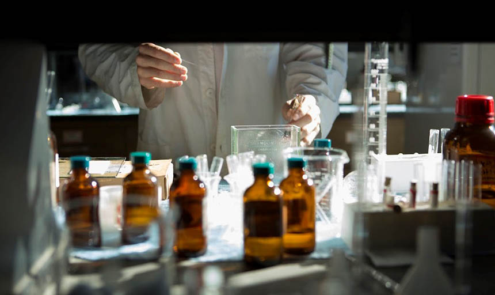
Query: Along the viewing direction, how far away is the glass beaker at (324,177)?
Result: about 1.34 meters
Query: The amber glass bottle at (263,219) — depth?
Result: about 1.19 meters
Query: Depth to the spot at pixel (192,16), please.
Result: about 1.04 meters
Query: Out of the spot at pixel (475,20) and the cardboard box at (121,171), which one is the farther away?
Result: the cardboard box at (121,171)
Query: how far the cardboard box at (121,171) from the glass beaker at (324,177)
Result: about 0.40 meters
Query: Find the distance between the spot at pixel (475,20) and the amber glass bottle at (263,219).
Result: about 0.39 meters
